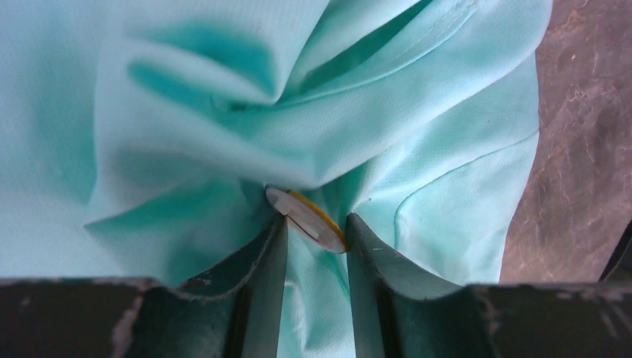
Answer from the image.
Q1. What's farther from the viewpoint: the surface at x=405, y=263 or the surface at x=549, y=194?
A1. The surface at x=549, y=194.

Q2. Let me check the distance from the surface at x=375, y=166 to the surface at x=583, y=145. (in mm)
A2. 171 millimetres.

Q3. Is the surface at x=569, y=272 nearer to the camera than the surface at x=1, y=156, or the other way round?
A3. The surface at x=1, y=156.

